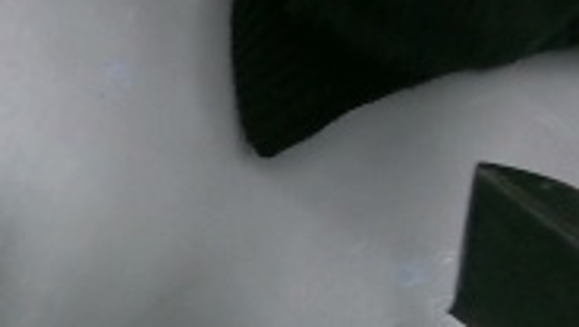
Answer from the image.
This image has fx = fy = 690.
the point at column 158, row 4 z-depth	14.4 cm.
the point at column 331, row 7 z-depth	14.7 cm.
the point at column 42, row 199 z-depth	11.8 cm.
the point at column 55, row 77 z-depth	12.8 cm.
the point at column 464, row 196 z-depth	15.5 cm.
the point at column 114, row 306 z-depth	11.6 cm.
